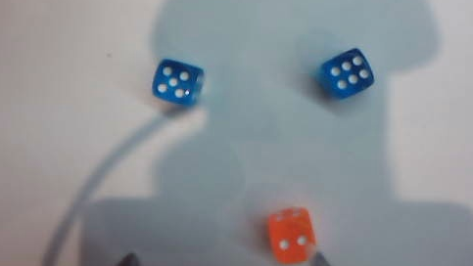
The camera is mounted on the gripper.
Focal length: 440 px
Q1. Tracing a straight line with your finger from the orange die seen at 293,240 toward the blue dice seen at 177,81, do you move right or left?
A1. left

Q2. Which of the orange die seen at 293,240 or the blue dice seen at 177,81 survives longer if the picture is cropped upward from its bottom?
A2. the blue dice

